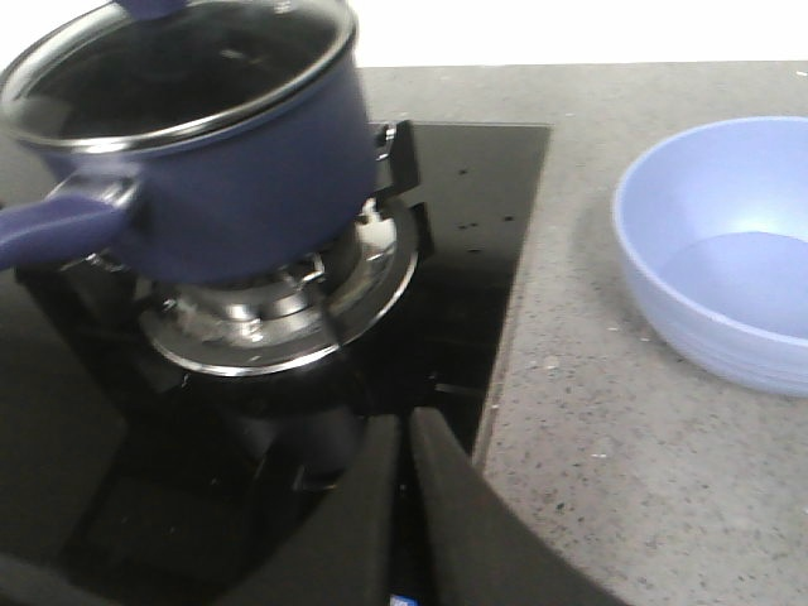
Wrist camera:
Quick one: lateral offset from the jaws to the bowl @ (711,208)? right: 16.3 cm
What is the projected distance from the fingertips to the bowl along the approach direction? 22.3 cm
